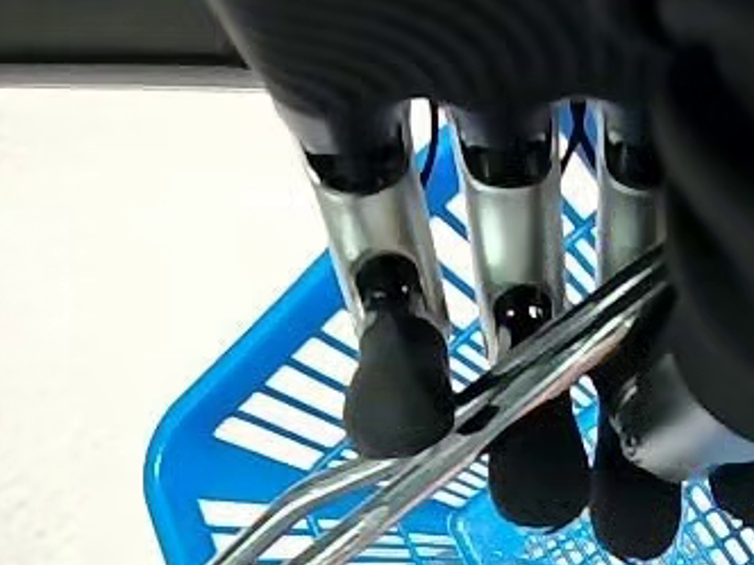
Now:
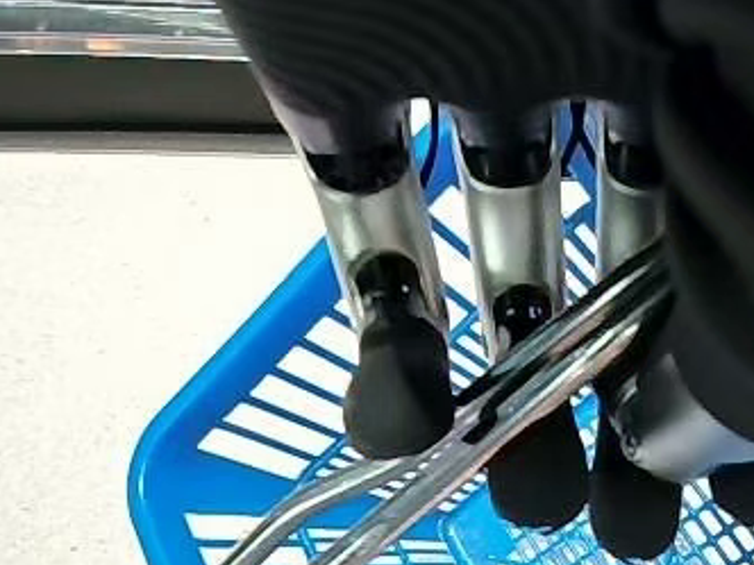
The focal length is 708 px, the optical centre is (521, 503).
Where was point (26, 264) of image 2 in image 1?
[53, 186]
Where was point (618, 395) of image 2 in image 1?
on the gripper
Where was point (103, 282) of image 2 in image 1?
[132, 211]
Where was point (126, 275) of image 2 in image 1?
[155, 205]
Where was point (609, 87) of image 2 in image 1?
on the gripper
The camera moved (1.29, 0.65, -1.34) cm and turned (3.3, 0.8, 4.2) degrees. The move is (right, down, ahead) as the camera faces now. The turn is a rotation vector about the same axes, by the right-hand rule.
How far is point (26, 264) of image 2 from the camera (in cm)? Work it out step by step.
Same point in image 1: (53, 186)
Lens distortion: small
With the camera's turn undone = (53, 186) rotated by (-3.3, -0.8, -4.2) degrees = (29, 266)
Shift in x = 29 - 26 = 3 px, too small to triangulate
Depth by eye: about 59.2 cm
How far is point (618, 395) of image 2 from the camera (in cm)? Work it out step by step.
Same point in image 1: it moves with the camera, so can't triangulate
Depth by eye: about 11.2 cm
